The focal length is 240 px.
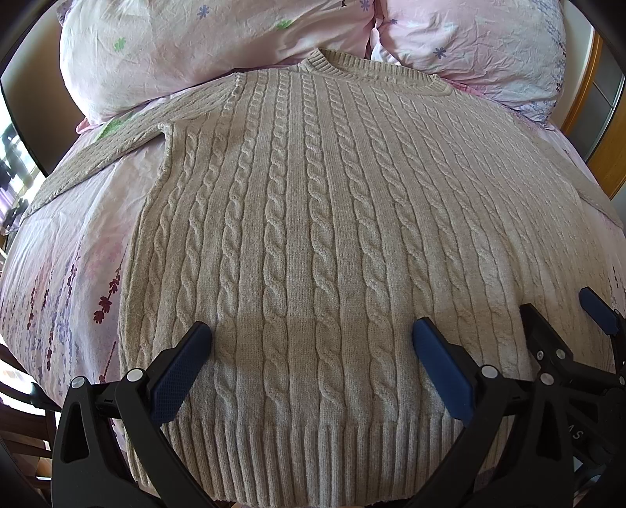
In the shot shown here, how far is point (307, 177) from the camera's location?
0.537 feet

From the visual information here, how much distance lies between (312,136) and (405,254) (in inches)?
5.03

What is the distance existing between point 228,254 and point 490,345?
0.159 meters

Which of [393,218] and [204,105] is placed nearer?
[393,218]

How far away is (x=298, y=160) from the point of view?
17.2 centimetres

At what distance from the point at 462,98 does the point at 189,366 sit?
46.6 centimetres

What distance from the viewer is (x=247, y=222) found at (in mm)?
142

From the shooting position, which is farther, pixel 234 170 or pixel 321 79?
pixel 321 79

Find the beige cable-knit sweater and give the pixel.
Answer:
(313, 235)

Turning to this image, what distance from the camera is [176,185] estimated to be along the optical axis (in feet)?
0.521

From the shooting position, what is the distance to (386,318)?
116 millimetres

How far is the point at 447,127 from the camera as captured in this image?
214mm

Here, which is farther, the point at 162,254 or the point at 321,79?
the point at 321,79

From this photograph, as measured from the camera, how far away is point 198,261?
12.8 cm

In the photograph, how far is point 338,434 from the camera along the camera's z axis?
0.089 m

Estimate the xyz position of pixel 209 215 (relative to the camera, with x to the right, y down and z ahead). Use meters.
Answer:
(-0.065, -0.025, 0.144)

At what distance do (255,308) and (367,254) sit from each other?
6.7 centimetres

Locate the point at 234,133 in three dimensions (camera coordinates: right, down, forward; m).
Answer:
(-0.071, -0.113, 0.195)
